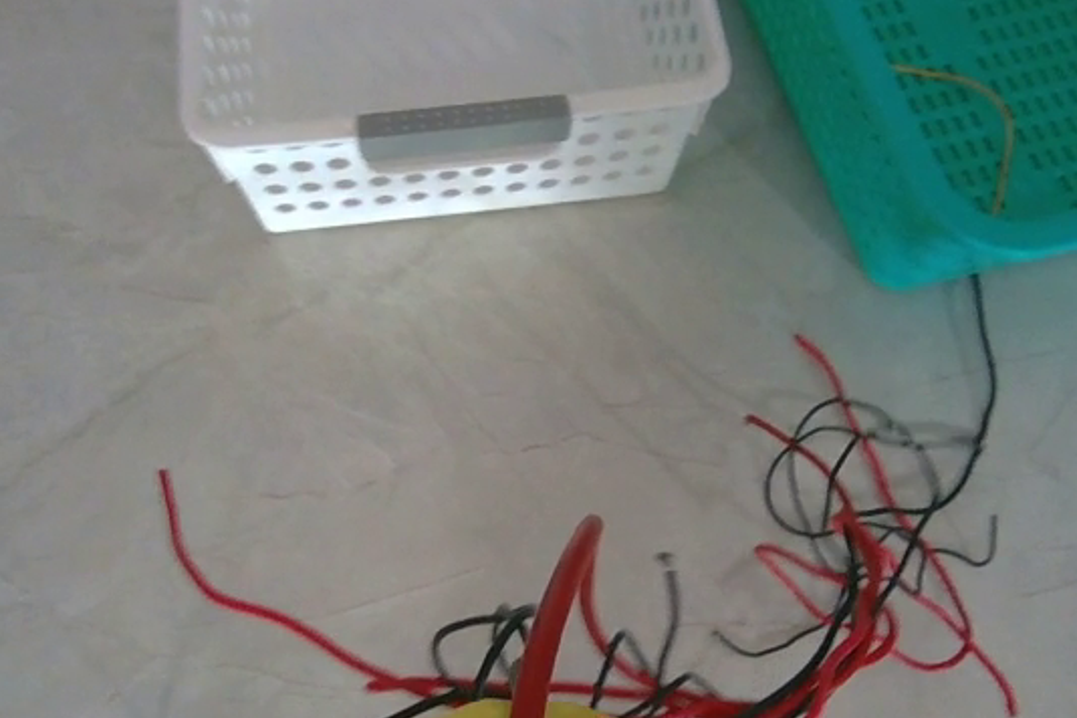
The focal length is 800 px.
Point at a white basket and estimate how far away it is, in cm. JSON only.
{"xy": [355, 89], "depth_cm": 39.0}
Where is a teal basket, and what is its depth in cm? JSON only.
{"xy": [1045, 31], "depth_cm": 40.4}
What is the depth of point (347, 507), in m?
0.335
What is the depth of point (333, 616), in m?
0.322
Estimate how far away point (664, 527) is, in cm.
33.4
